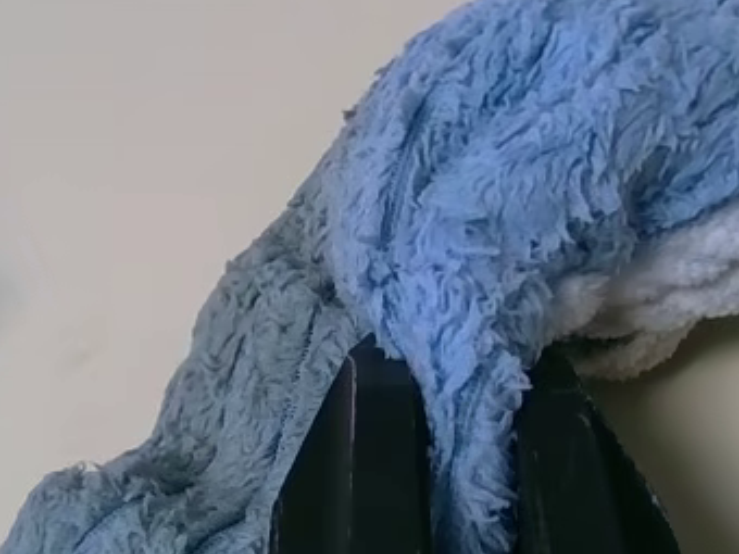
Given the surface at [548, 422] and the surface at [248, 455], the farther one from the lens is the surface at [248, 455].
The camera is separated from the surface at [361, 459] by 3.5 inches.
Looking at the surface at [614, 14] and the surface at [403, 498], the camera sits closer to the surface at [403, 498].
In camera coordinates, the surface at [468, 331] has a depth of 3.9 inches.
The surface at [248, 455] lies at a distance from the surface at [422, 277] of about 1.4 inches.
